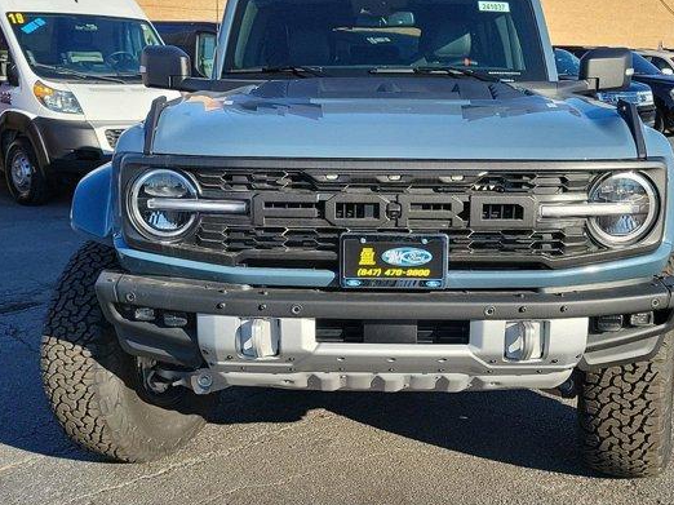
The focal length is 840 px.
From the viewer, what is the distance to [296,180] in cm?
269

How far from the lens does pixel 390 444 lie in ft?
11.8

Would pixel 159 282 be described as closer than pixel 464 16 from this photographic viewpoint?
Yes

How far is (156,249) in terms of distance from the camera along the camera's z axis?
2.78 metres

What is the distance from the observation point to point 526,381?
9.15 ft

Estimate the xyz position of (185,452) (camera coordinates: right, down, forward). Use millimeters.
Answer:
(-631, 834, 3556)

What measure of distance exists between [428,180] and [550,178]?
0.39 m

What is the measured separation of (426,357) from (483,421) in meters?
1.30

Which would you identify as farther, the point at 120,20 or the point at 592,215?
the point at 120,20

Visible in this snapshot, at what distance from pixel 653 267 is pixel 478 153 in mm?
699

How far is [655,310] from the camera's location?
269 cm

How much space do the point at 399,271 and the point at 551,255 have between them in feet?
1.66

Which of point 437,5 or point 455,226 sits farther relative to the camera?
point 437,5

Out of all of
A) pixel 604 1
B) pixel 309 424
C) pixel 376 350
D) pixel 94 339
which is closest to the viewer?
pixel 376 350

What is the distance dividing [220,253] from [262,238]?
148 mm

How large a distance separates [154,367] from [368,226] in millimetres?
1089

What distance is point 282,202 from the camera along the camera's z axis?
2.69 m

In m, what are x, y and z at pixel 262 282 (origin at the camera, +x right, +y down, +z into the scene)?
(-0.24, 0.09, 2.71)

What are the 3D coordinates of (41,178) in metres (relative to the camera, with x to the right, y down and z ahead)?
(-3.05, -0.76, 8.84)

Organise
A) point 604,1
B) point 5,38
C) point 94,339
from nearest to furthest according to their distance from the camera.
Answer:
point 94,339 < point 5,38 < point 604,1

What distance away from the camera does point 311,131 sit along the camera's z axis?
276 cm

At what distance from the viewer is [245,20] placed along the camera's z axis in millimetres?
4394

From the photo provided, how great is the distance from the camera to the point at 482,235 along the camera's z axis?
8.84 feet
